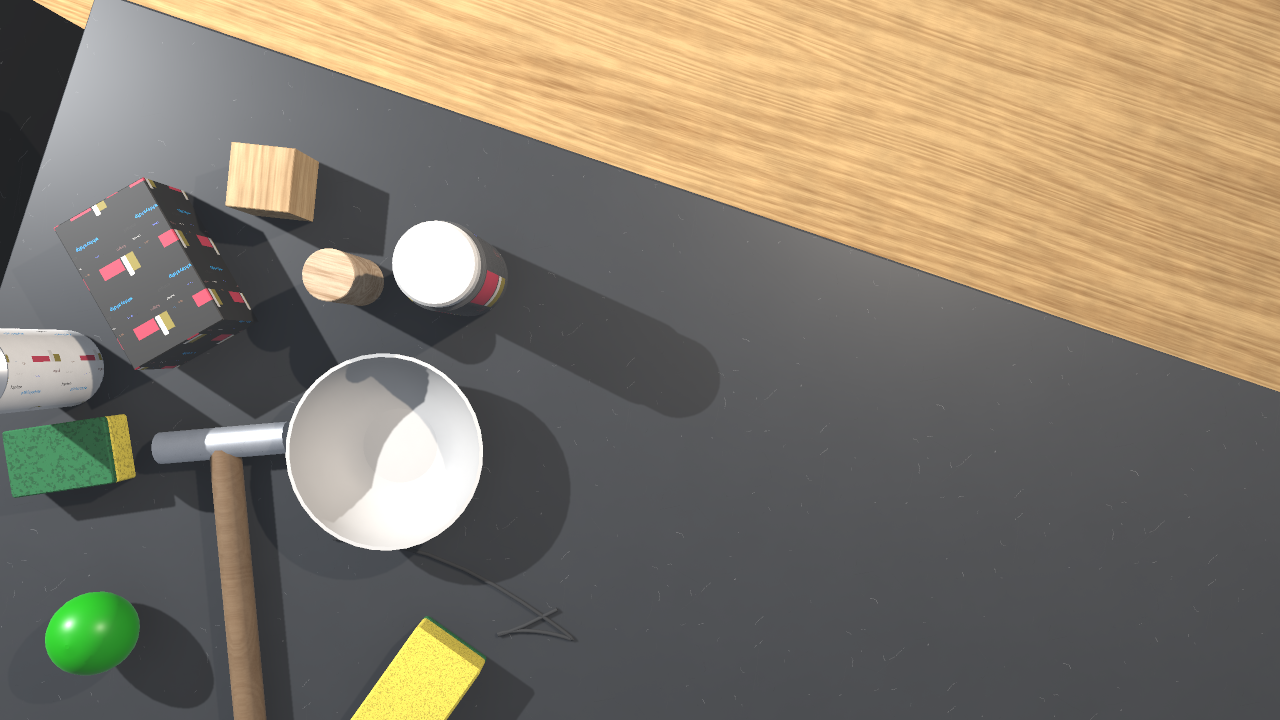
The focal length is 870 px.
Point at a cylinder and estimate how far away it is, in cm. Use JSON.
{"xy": [342, 278], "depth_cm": 67.4}
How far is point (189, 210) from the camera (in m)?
0.738
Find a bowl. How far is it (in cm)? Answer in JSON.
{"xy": [384, 451], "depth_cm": 74.9}
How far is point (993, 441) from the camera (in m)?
0.752
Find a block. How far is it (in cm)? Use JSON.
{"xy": [272, 181], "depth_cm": 69.8}
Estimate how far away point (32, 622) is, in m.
0.756
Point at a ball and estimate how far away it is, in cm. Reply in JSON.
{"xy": [92, 633], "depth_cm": 69.5}
